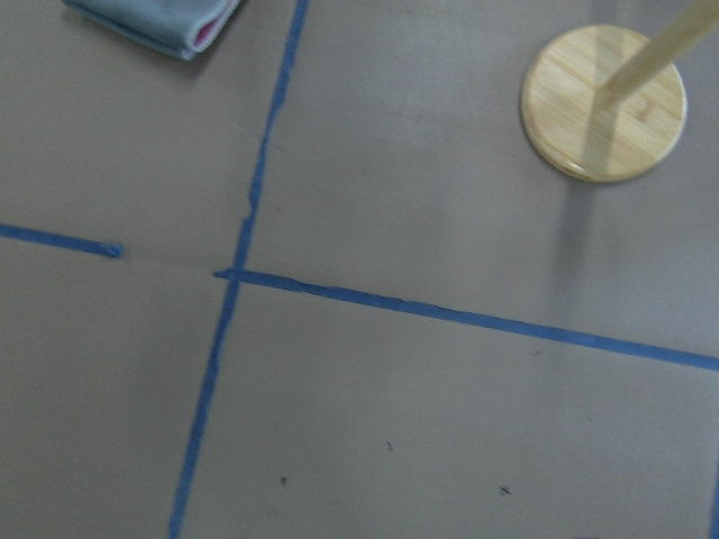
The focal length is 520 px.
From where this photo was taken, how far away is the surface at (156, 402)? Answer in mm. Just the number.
396

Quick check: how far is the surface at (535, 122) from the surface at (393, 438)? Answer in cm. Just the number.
27.4

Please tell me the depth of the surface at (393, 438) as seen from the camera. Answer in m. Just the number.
0.398

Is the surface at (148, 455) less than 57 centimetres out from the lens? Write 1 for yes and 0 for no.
1

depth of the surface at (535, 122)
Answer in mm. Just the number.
418

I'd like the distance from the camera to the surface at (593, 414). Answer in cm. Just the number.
40.3

